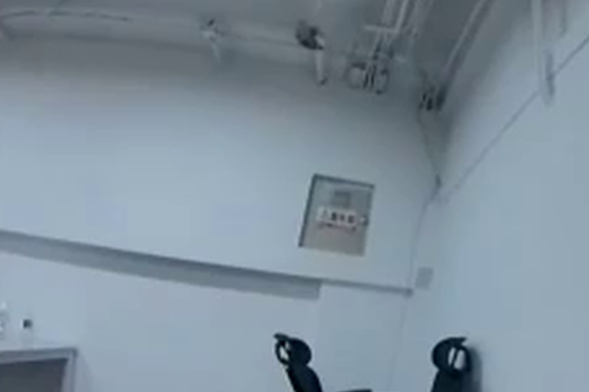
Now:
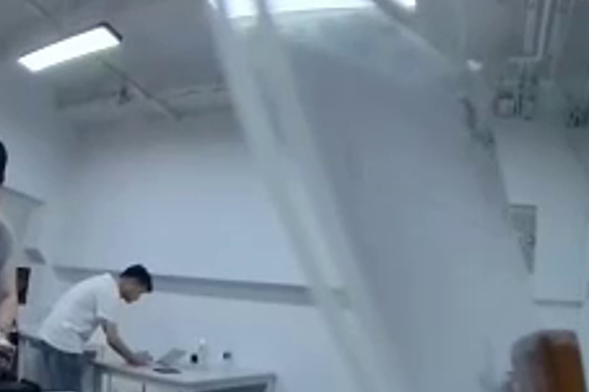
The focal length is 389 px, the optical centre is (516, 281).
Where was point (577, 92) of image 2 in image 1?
[433, 73]
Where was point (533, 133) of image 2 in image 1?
[381, 109]
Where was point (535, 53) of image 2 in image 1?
[395, 25]
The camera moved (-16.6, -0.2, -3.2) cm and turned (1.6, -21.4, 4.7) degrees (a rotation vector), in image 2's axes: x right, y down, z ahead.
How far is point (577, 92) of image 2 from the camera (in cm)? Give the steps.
Same point in image 1: (433, 73)
Lens distortion: too large to triangulate
Depth by eye ≈ 267.5 cm
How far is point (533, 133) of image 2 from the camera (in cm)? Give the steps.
Same point in image 1: (381, 109)
Lens distortion: too large to triangulate
Depth by eye ≈ 294.6 cm
